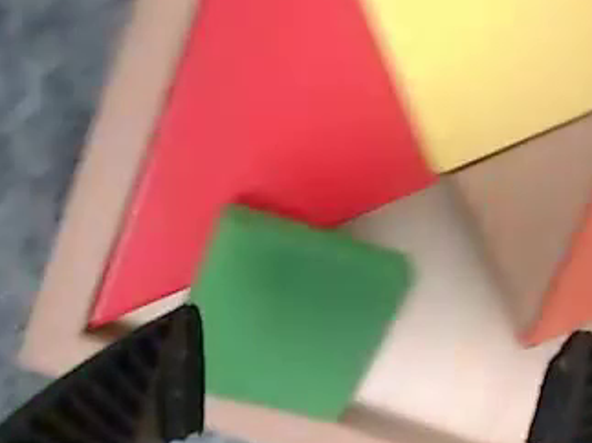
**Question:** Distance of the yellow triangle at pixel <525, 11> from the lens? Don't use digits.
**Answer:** fourteen centimetres

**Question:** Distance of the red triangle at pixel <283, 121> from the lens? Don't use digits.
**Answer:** fifteen centimetres

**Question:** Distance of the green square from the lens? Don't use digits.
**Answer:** fifteen centimetres

